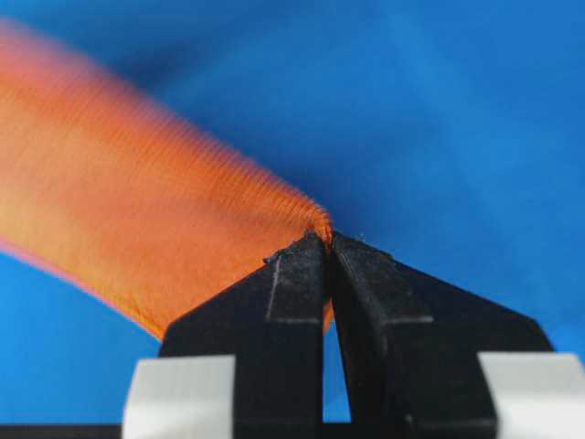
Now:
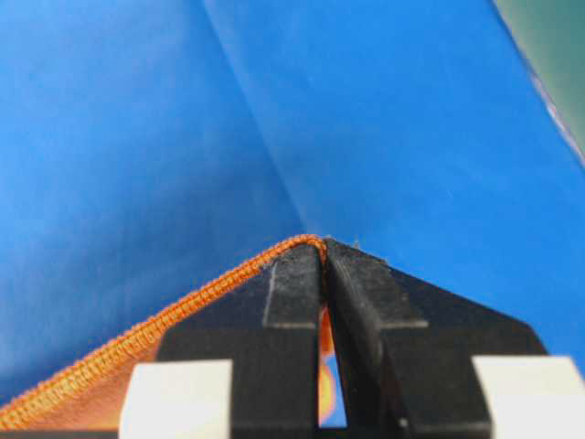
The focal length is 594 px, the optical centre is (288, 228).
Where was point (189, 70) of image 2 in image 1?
out of view
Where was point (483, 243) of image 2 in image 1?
out of view
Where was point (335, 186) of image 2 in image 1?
out of view
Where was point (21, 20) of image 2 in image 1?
out of view
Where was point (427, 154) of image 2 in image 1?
out of view
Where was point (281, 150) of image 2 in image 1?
out of view
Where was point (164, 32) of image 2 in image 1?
out of view
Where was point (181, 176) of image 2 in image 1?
out of view
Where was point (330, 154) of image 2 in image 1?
out of view
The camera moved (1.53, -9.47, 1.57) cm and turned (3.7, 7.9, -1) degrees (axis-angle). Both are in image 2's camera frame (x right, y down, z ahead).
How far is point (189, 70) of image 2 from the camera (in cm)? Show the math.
Same point in image 1: out of view, so can't triangulate
Depth by eye ≈ 35.8 cm
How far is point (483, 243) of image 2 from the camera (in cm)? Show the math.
Same point in image 1: out of view, so can't triangulate
Depth by eye ≈ 33.6 cm
